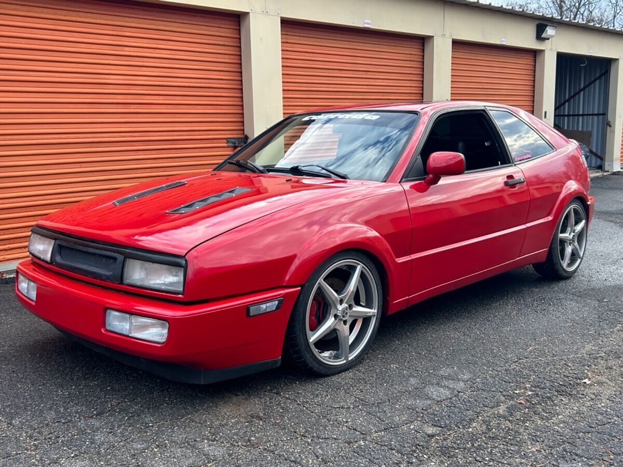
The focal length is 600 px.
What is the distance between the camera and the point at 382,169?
3.64 m

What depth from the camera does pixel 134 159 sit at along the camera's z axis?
705cm

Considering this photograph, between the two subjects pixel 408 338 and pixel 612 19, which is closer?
pixel 408 338

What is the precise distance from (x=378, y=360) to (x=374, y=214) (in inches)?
33.5

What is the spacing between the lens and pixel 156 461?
240 centimetres

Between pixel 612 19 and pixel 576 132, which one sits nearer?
pixel 576 132

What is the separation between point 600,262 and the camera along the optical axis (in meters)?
5.87

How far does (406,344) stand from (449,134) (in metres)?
1.52

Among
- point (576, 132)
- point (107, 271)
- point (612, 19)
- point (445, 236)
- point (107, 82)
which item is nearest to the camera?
point (107, 271)

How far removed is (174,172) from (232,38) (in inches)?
76.1

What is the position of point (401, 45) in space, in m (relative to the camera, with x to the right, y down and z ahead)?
(1.53, -3.19, 10.16)

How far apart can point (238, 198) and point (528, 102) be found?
11678 millimetres

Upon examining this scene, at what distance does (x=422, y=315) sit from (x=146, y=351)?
7.41 feet

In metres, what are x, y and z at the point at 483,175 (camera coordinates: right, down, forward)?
(1.19, -0.40, 4.13)

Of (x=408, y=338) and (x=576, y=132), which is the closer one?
(x=408, y=338)

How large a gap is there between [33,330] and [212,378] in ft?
5.97

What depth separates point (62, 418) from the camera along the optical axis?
8.96 ft

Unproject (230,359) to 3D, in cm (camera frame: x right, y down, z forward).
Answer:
(-37, 58, 274)

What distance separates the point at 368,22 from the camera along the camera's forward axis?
364 inches

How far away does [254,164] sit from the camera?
13.4 feet

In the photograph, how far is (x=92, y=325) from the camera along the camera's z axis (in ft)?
8.79

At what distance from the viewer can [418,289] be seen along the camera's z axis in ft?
12.0

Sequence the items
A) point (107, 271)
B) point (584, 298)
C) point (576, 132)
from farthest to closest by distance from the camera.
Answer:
point (576, 132) → point (584, 298) → point (107, 271)
